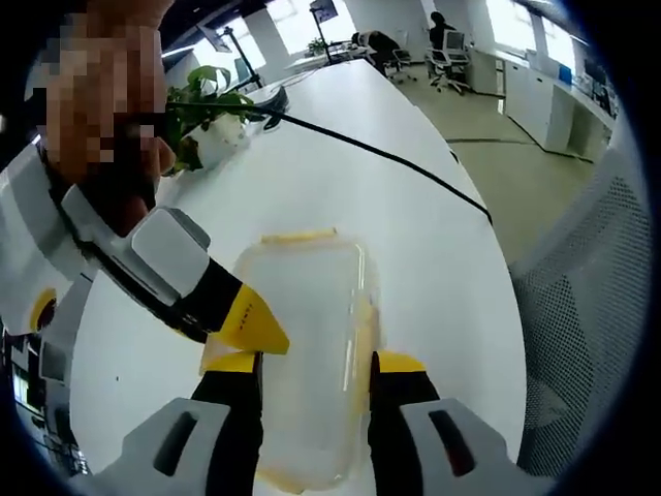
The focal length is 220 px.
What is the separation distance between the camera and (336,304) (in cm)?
20.0

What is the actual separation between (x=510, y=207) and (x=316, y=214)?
1.288m

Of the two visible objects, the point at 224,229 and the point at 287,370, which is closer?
the point at 287,370

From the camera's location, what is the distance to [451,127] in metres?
1.456

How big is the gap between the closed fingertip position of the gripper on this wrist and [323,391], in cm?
7.3

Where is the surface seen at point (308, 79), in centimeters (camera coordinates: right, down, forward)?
(-9.0, -94.8, 93.5)

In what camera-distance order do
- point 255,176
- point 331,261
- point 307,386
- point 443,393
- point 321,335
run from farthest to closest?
point 255,176, point 331,261, point 321,335, point 307,386, point 443,393

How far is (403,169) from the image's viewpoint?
0.273 meters

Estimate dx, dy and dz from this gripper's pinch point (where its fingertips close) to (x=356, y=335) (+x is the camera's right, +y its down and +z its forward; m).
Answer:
(0.030, 0.022, 0.053)

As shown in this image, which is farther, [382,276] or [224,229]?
[224,229]

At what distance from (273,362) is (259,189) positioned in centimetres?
28.3

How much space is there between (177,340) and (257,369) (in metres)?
0.243

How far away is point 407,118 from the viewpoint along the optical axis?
0.358 m

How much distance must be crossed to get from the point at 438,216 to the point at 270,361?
0.751 ft

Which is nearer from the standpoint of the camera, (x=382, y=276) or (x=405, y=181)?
(x=382, y=276)

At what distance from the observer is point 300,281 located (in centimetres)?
22.7

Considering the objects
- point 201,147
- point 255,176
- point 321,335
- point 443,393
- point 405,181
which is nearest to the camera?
point 443,393

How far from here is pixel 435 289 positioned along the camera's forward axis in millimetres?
175

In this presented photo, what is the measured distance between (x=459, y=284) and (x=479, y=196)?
0.401ft

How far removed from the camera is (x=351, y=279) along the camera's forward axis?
0.210m

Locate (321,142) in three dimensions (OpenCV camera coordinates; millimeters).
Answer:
(-6, -211, 390)

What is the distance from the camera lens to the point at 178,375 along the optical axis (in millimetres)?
204

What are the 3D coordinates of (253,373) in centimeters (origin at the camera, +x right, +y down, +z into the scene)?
(-3.0, 5.2, 7.9)

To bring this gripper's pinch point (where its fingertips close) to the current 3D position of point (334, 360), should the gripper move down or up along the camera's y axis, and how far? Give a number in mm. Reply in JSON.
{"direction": "down", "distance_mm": 42}

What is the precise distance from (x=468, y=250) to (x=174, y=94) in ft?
2.161

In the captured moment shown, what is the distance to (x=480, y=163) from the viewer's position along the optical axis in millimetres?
1151

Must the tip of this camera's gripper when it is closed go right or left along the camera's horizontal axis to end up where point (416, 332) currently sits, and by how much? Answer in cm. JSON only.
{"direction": "right", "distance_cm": 7.9}
